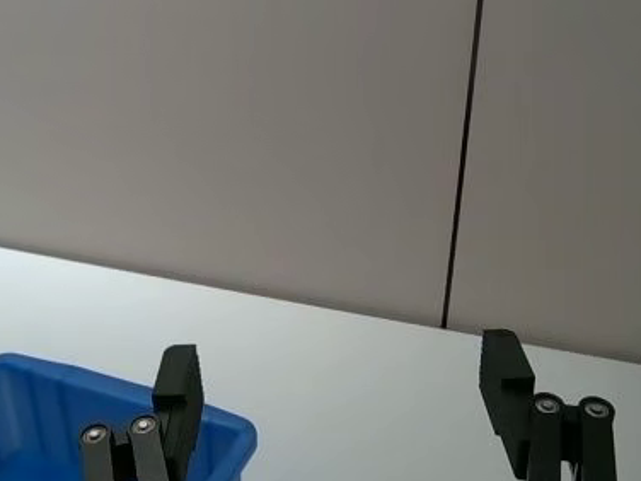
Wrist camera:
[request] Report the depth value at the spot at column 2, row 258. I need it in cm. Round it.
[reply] Approx. 65 cm.
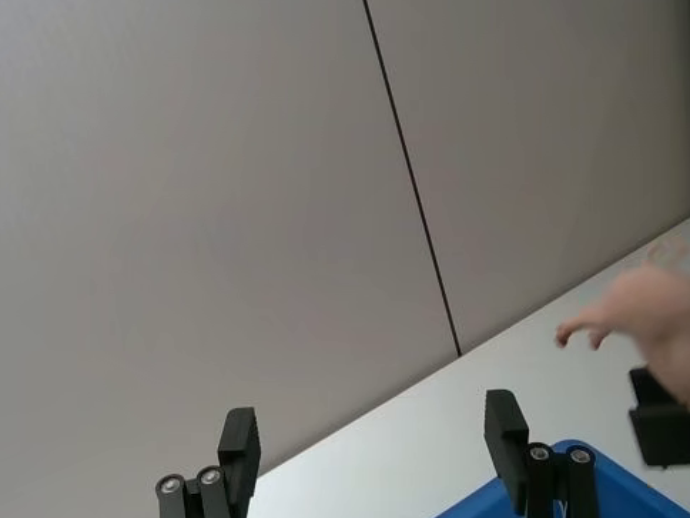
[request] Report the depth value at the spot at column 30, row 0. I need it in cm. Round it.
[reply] Approx. 38 cm.
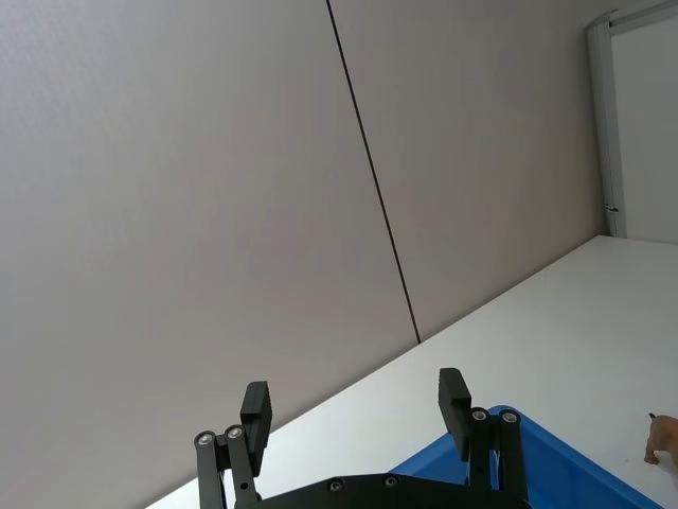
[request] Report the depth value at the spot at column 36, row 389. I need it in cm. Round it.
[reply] Approx. 39 cm.
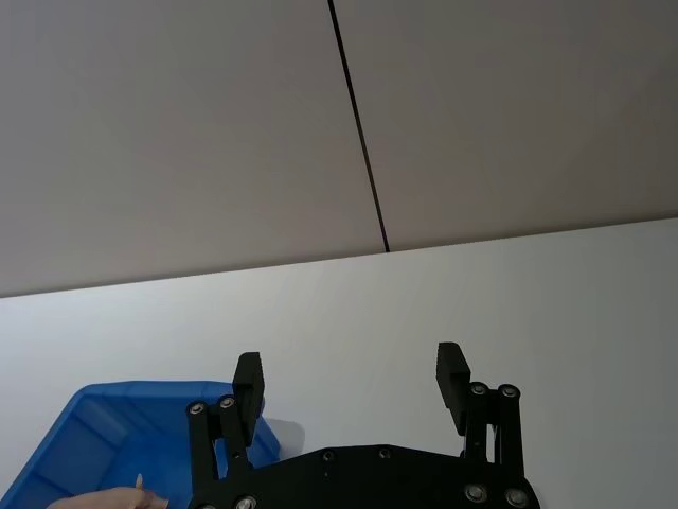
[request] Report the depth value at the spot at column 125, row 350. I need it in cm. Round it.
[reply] Approx. 49 cm.
